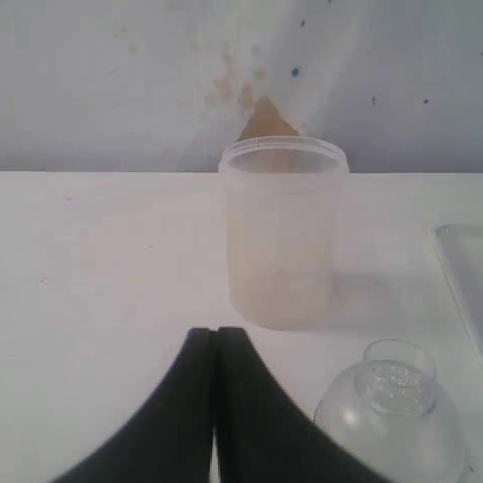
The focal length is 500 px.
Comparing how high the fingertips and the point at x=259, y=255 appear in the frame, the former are lower.
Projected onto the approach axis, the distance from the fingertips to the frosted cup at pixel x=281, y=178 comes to 24 cm.
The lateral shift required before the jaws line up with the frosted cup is 5 cm to the right.
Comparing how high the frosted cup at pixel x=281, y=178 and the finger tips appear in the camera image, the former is higher.
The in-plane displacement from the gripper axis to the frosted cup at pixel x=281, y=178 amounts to 5 cm to the right and 2 cm down.
